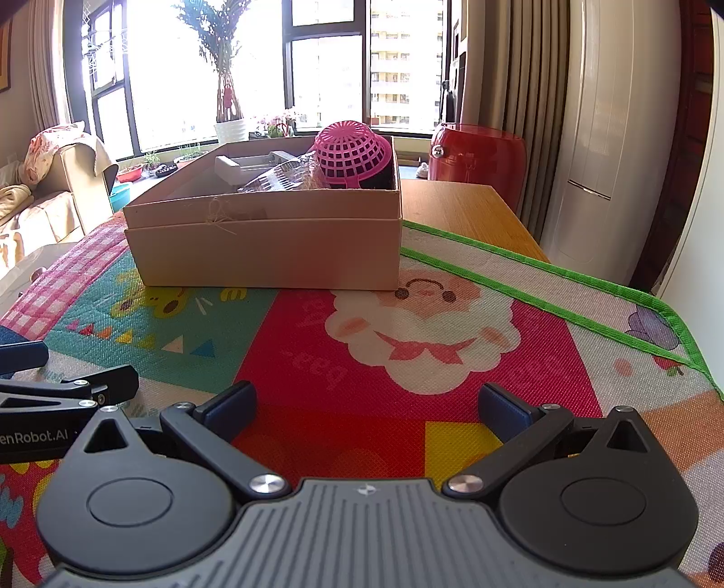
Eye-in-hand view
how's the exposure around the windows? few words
Overexposed, blown out white
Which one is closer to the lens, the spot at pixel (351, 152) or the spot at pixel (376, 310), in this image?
The spot at pixel (376, 310), I think.
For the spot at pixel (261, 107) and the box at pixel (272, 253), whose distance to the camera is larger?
My answer is the spot at pixel (261, 107).
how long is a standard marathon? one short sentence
A standard marathon is about 42.2 km long.
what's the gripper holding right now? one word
Nothing
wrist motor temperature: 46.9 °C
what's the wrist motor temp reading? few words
46.9 °C
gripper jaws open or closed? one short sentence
The gripper jaws are open.
